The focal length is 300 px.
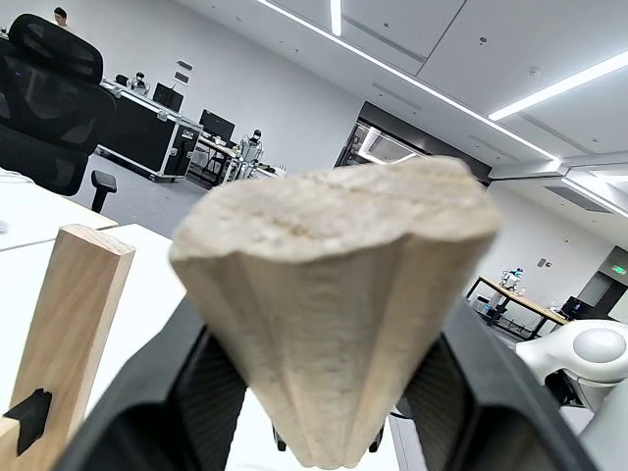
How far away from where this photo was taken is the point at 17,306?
386mm

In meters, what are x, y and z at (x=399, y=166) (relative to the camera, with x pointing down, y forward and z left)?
(-0.017, 0.055, -0.015)

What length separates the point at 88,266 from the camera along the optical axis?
0.543 feet

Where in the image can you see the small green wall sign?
[620, 270]

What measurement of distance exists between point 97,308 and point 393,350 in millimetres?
177

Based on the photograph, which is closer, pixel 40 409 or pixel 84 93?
pixel 40 409

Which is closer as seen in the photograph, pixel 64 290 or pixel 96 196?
pixel 64 290

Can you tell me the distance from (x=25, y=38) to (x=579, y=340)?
191.8cm

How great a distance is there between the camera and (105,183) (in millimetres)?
1231

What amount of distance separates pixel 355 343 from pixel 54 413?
0.21 meters

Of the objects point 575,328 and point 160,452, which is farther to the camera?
point 575,328

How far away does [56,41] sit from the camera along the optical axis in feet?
3.92

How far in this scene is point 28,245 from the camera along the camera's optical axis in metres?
0.51

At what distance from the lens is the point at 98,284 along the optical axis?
16.7 cm

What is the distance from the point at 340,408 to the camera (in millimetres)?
75

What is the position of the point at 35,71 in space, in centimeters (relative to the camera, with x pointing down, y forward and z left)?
(-77.7, 121.1, 118.6)

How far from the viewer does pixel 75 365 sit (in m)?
0.17

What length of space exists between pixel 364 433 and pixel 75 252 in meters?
0.17
